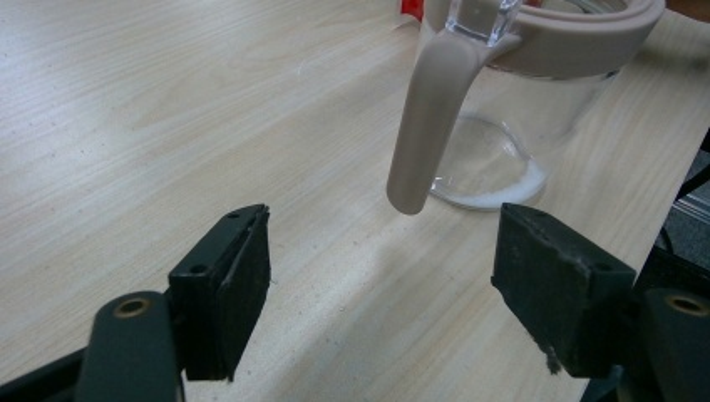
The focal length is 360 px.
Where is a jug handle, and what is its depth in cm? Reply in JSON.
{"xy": [454, 56], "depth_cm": 10.4}
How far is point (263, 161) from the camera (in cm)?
19.3
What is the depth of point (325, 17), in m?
0.294
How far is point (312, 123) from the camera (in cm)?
21.4
